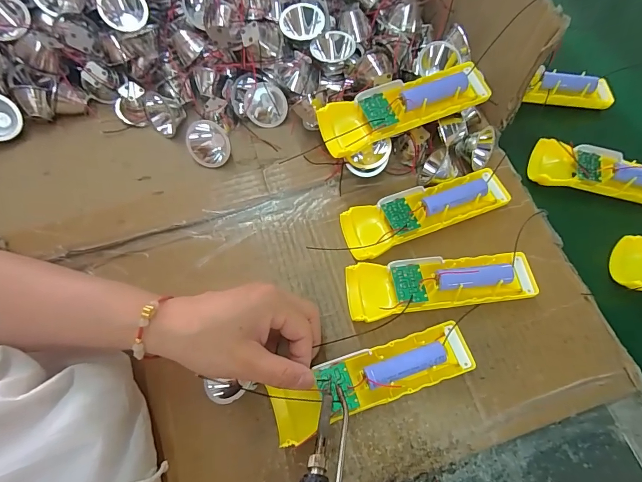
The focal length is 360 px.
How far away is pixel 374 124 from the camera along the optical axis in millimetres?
318

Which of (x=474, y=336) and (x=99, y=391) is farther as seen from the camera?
(x=474, y=336)

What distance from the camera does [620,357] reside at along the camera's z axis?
0.868 feet

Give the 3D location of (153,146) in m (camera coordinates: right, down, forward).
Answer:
(-0.168, -0.094, 0.390)

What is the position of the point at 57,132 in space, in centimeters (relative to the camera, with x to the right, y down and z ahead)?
(-26.1, -10.7, 39.3)

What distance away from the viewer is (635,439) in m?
0.24

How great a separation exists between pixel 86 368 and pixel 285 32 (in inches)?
13.06

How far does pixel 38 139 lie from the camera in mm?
388

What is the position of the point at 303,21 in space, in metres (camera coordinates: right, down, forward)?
(-0.015, -0.211, 0.368)

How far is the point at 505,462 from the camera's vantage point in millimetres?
252

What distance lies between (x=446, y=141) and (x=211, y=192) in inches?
9.17

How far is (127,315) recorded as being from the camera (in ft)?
0.77

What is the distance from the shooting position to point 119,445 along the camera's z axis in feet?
0.75

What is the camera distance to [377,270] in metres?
0.31

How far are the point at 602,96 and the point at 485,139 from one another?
157 millimetres

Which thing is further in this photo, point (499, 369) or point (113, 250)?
point (113, 250)

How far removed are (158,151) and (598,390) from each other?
1.474 ft

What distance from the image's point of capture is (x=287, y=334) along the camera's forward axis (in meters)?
0.26

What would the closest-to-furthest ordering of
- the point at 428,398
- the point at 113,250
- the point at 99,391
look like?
the point at 99,391 < the point at 428,398 < the point at 113,250

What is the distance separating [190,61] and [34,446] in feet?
1.15

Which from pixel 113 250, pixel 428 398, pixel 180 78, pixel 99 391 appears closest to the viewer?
pixel 99 391

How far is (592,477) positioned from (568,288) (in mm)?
145
